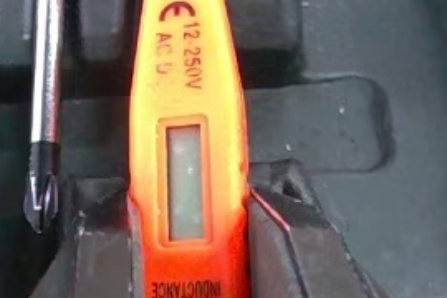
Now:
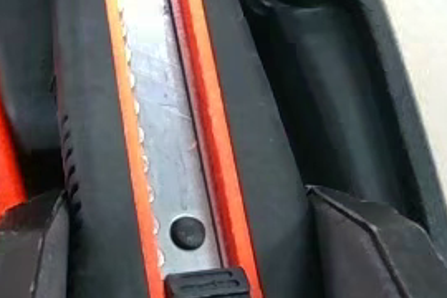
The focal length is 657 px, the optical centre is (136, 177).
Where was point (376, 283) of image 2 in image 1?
on the gripper
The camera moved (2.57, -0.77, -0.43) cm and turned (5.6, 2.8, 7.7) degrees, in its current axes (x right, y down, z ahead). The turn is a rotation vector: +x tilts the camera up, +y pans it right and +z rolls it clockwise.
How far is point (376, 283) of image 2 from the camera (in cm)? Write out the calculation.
Same point in image 1: it moves with the camera, so can't triangulate
Depth by eye ≈ 7.5 cm
